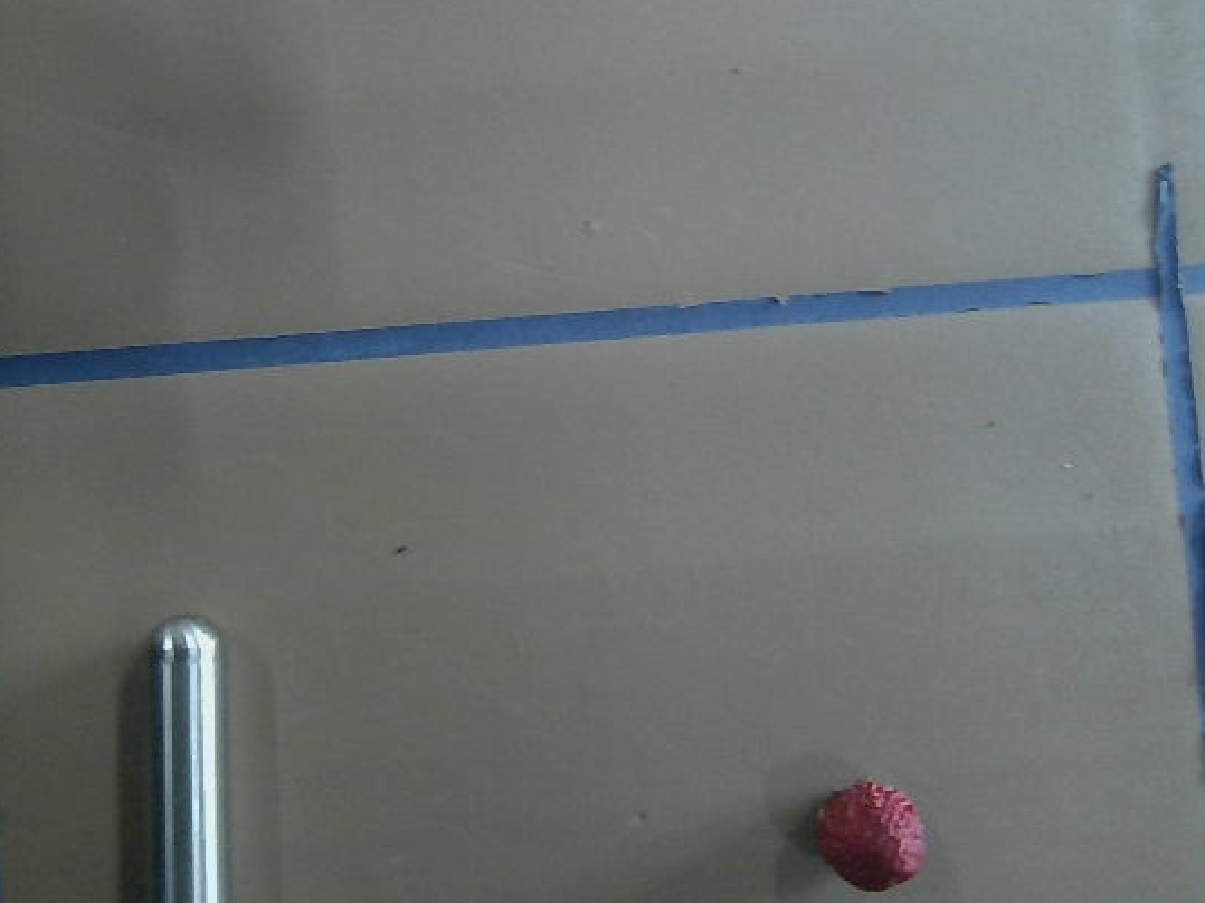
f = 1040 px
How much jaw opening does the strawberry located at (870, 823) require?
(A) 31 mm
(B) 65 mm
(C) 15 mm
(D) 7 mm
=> (A) 31 mm
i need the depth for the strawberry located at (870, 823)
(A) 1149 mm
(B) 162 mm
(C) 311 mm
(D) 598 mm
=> (C) 311 mm
